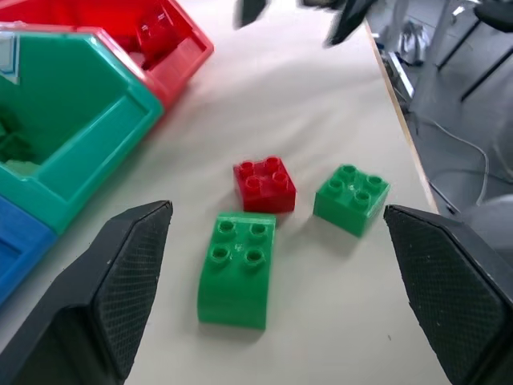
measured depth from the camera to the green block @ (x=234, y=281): 5 in.
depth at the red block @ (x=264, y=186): 7 in.
